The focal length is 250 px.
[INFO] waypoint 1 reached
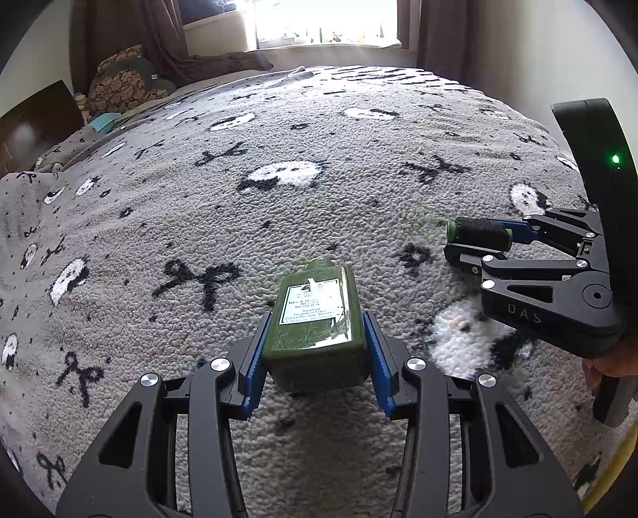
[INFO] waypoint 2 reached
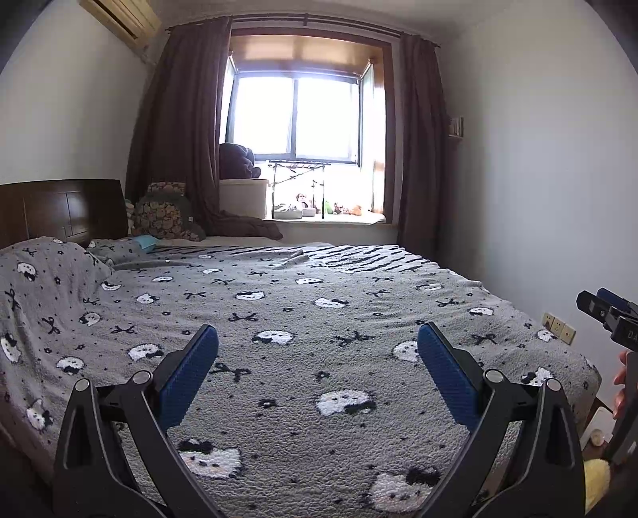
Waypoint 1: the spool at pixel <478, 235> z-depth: 6 inches
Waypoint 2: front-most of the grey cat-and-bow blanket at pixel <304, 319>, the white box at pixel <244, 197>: the grey cat-and-bow blanket
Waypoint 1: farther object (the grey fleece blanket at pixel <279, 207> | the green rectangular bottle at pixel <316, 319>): the grey fleece blanket
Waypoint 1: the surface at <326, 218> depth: 8 inches
